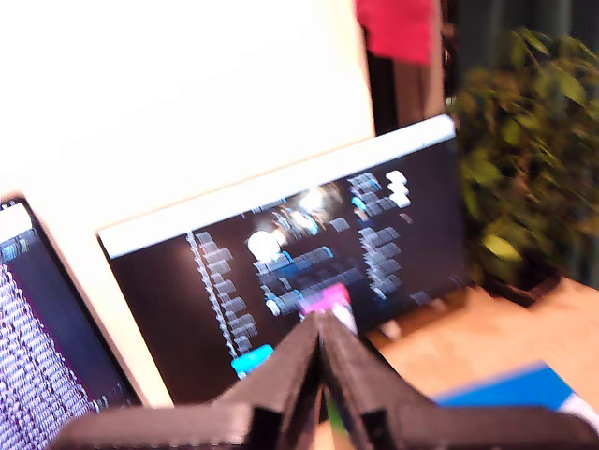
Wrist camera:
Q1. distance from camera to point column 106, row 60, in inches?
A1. Roughly 19.4in.

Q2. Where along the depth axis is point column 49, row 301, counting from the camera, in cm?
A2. Depth: 55.2cm.

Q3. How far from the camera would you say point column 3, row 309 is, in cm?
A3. The depth is 50.8cm.

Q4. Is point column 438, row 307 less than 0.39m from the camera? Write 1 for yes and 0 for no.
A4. 0

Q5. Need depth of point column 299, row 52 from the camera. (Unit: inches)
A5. About 22.7in from the camera.

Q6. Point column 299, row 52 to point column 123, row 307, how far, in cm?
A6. Just about 44.2cm.

